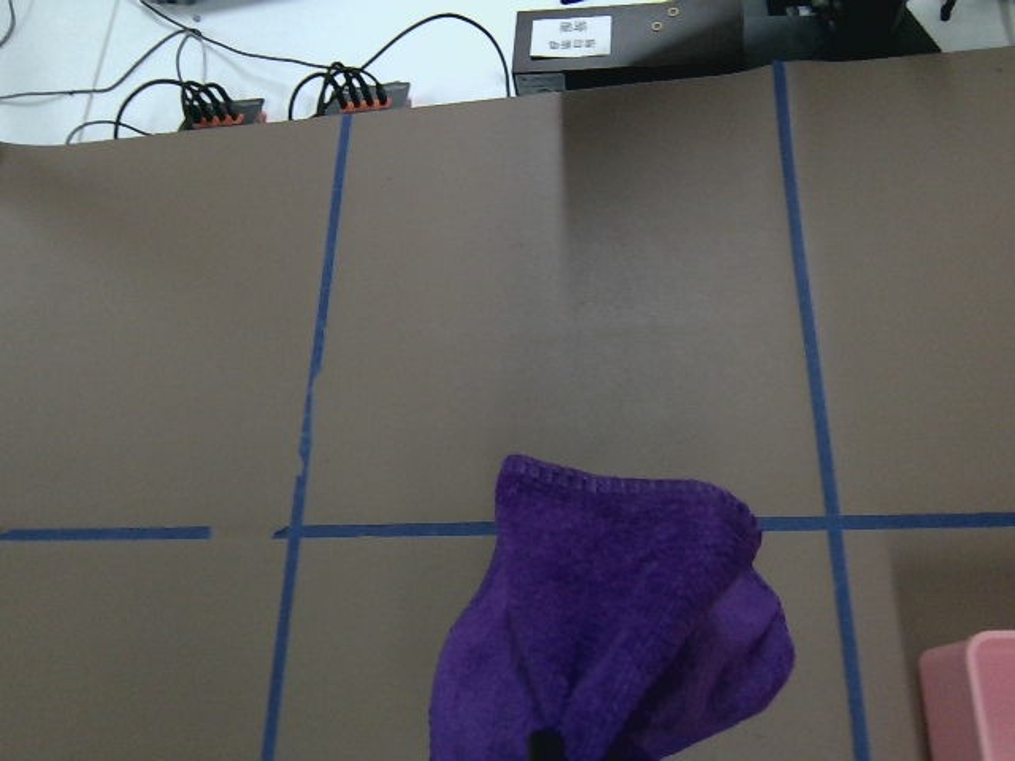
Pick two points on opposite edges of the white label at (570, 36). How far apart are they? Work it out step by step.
Physical span ~ 7.9 cm
Opposite edges: (531, 39), (609, 35)
Span in pixels = sqrt((609 - 531)**2 + (39 - 35)**2) = 78 px
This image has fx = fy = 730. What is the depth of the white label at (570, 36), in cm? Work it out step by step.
Distance = focal length * physical span / span in pixels = 730 * 7.9 / 78 = 73.9 cm
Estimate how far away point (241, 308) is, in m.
0.653
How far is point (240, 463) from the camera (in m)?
0.603
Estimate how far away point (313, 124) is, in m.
0.713
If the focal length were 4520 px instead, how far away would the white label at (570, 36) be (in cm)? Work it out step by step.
Distance = focal length * physical span / span in pixels = 4520 * 7.9 / 78 = 457.8 cm
